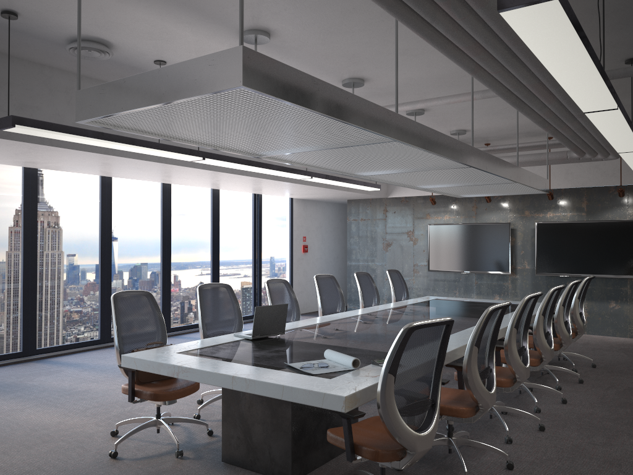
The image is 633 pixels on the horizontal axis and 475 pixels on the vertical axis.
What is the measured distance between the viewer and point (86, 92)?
3295 millimetres

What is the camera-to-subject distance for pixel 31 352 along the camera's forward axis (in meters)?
7.34

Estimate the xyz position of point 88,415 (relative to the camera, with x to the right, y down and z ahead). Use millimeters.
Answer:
(-2062, 1609, 4962)

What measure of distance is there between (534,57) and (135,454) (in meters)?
3.98

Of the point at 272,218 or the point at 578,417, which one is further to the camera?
the point at 272,218

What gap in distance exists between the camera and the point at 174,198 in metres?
9.39

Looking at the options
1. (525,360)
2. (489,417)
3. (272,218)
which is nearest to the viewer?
(525,360)

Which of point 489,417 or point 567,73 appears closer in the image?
point 567,73

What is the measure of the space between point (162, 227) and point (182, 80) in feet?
21.8

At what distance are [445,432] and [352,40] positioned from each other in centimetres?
344

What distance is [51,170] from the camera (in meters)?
7.59

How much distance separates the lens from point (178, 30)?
4624 mm

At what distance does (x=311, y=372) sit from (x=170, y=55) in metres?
3.43

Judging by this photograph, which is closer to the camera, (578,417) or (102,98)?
(102,98)

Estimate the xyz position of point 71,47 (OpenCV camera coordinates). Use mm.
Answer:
(-2160, -1675, 4831)

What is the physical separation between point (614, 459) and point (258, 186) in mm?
6776

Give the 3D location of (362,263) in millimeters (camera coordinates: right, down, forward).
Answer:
(1006, 560, 11976)

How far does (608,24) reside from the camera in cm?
448

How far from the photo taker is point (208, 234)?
32.9 feet

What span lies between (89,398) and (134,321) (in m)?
1.65

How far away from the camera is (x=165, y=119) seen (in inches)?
132

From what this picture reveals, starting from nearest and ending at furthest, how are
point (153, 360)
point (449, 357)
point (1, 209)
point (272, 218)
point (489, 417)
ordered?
point (153, 360) < point (449, 357) < point (489, 417) < point (1, 209) < point (272, 218)

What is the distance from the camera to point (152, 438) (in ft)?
14.3
